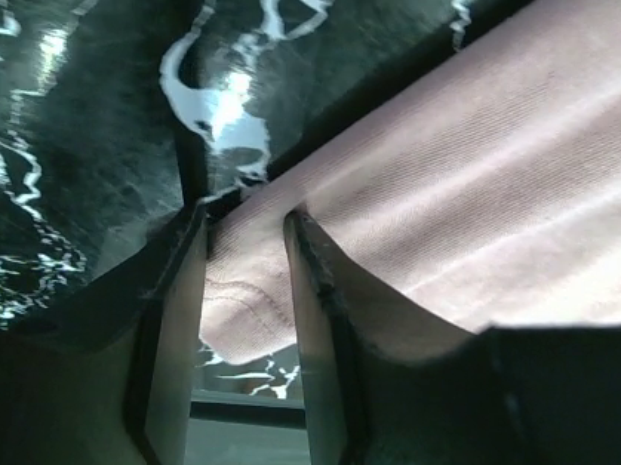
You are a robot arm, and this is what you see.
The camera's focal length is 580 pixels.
<question>gripper to the cloth at (540, 185): go left or go right?</question>
<answer>right</answer>
<question>Could you estimate how far the cloth at (540, 185) is from the camera? Write numbers in words.</question>
<answer>thirteen centimetres</answer>
